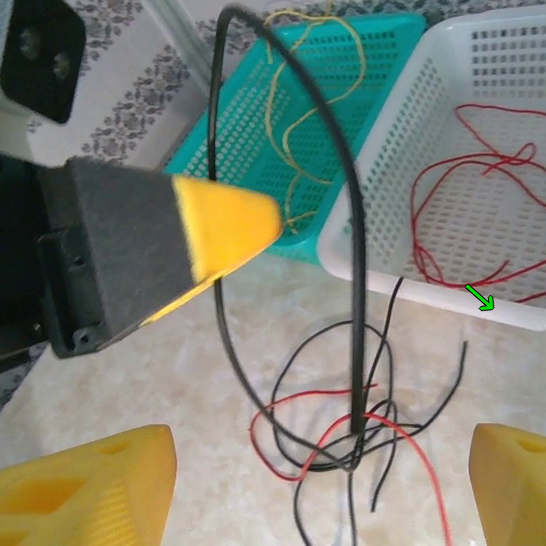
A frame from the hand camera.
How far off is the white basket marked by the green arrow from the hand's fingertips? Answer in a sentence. The white basket marked by the green arrow is 258 mm away.
